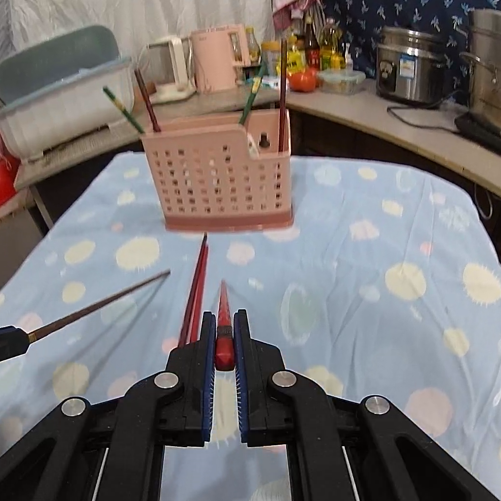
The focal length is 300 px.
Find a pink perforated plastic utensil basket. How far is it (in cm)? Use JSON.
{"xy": [211, 185], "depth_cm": 37.9}
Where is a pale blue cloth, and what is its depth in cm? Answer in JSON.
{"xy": [386, 292], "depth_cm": 28.7}
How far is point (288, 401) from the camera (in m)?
0.070
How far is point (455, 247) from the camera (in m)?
0.309
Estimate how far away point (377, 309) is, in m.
0.275
